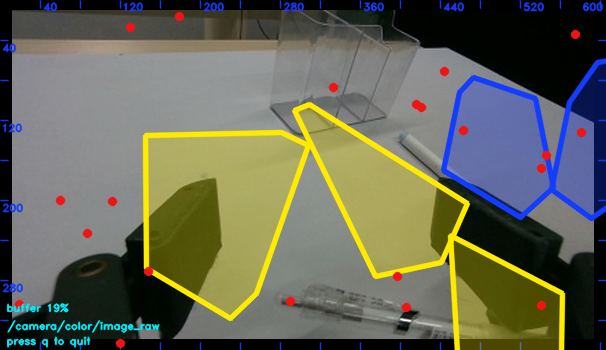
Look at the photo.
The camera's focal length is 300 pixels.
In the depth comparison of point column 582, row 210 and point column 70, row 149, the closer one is point column 70, row 149.
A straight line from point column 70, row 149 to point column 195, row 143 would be 86 mm long.
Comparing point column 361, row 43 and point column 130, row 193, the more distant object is point column 361, row 43.
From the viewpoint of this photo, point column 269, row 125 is 286 mm away.
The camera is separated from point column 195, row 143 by 246 mm.
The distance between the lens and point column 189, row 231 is 75 mm.
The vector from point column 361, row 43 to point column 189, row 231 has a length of 222 mm.
